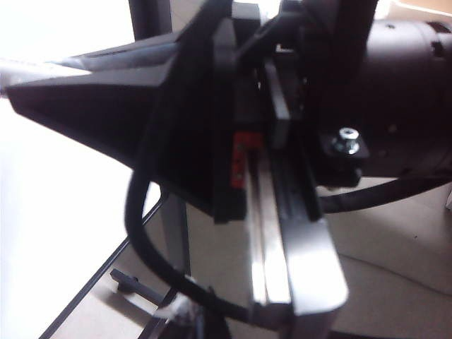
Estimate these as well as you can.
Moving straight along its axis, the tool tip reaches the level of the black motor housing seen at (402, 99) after 1.1 inches.
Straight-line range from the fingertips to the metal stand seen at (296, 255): 1.8 inches.
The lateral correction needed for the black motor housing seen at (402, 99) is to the right.
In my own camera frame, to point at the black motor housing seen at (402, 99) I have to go up.
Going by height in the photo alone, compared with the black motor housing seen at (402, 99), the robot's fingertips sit lower.
